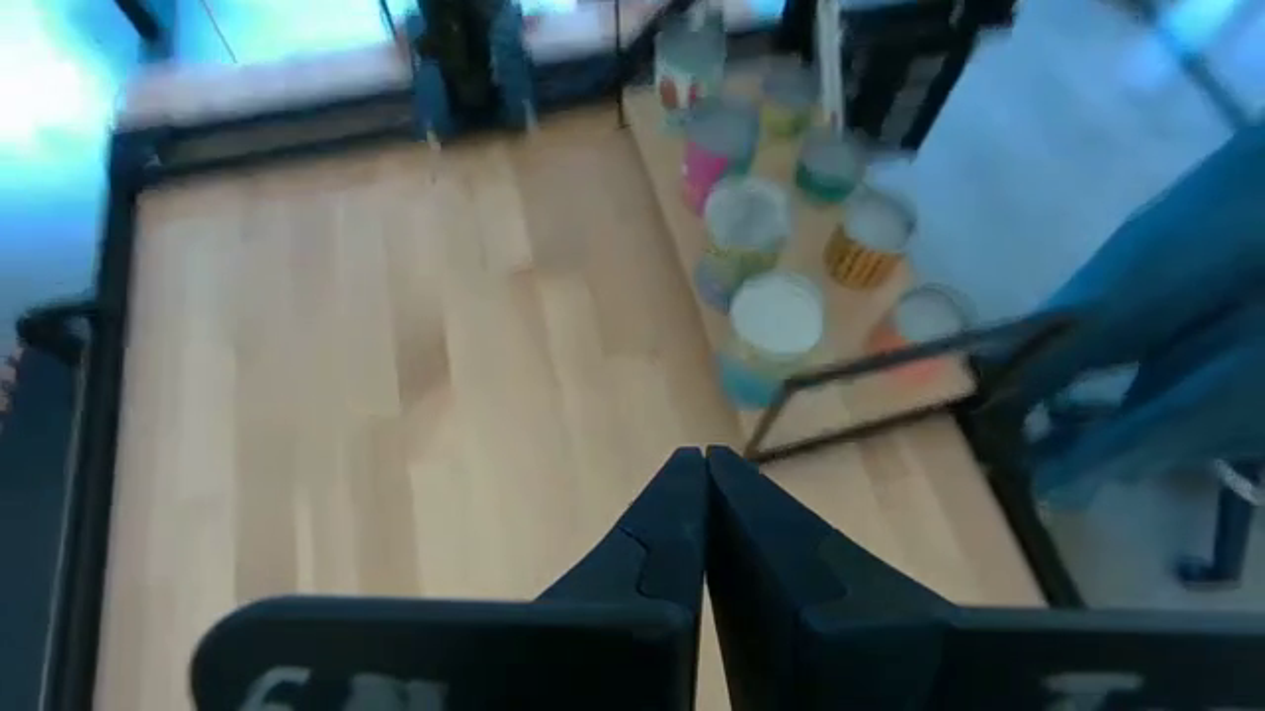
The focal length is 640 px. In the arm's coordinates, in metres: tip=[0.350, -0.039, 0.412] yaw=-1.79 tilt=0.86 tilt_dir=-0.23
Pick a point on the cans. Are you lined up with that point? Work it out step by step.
Cans: pixel (777, 313)
Where the gripper would land if lowered straight down: (647, 662)
Error right in the picture ≈ 0.089 m
Error up in the picture ≈ 0.207 m
Picture right, in the arm's axes = (cos(yaw), sin(yaw)) = (cos(-1.79), sin(-1.79)) = (-0.217, -0.976)
Picture up, in the arm's axes = (-sin(yaw), cos(yaw)) = (0.976, -0.217)
Move = error right * picture right + error up * picture up = 0.089 * (-0.217, -0.976) + 0.207 * (0.976, -0.217) = (0.183, -0.132) m
New position = tip + move = (0.350, -0.039) + (0.183, -0.132) = (0.533, -0.171) m
Length of the move = sqrt(0.183^2 + (-0.132)^2) = 0.226 m
Lined up (within 0.02 m)? 0.226 >= 0.02, so no
